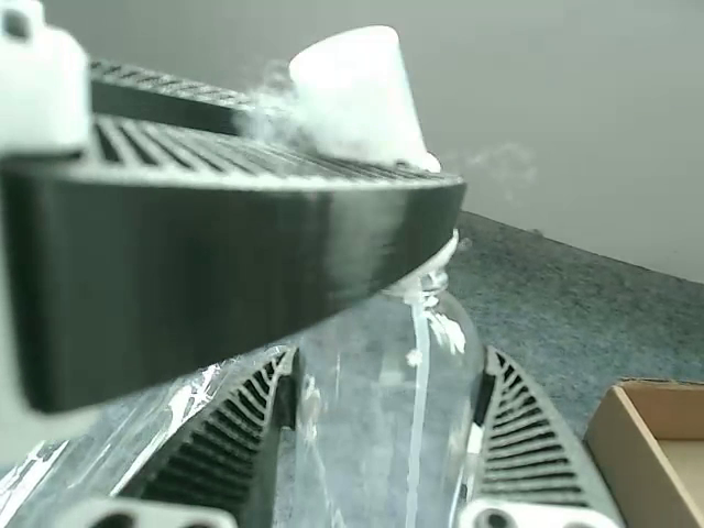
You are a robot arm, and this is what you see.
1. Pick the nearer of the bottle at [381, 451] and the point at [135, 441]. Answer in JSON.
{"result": "bottle at [381, 451]"}
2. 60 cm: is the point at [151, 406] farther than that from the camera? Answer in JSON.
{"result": false}
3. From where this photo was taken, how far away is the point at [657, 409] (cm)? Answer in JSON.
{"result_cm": 26.0}
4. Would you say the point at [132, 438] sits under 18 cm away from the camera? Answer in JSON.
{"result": false}
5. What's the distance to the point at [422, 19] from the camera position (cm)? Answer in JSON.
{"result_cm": 40.5}
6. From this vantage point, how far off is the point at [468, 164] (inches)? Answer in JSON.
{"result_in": 17.7}
